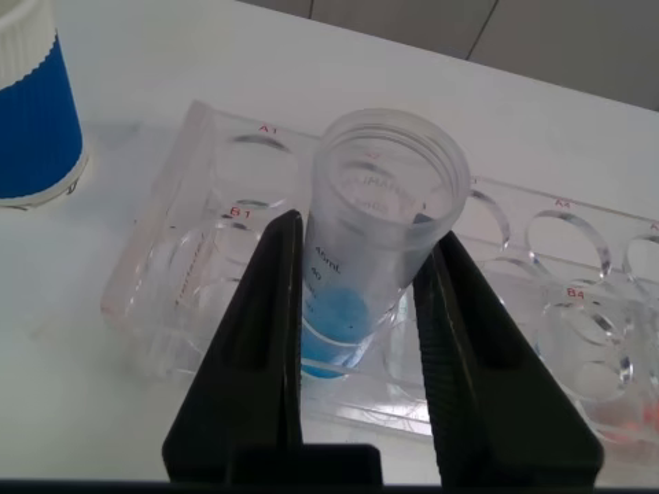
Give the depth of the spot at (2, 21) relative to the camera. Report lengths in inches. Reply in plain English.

Seen from the camera, the spot at (2, 21) lies at a depth of 5.1 in.

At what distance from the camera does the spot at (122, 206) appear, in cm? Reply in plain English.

The spot at (122, 206) appears at a camera distance of 20.8 cm.

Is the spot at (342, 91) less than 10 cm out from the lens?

Nope.

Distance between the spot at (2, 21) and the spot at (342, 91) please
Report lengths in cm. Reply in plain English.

The spot at (2, 21) and the spot at (342, 91) sit about 18.4 cm from each other.

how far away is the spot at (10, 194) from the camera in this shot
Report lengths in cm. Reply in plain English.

The spot at (10, 194) is at a depth of 18.5 cm.

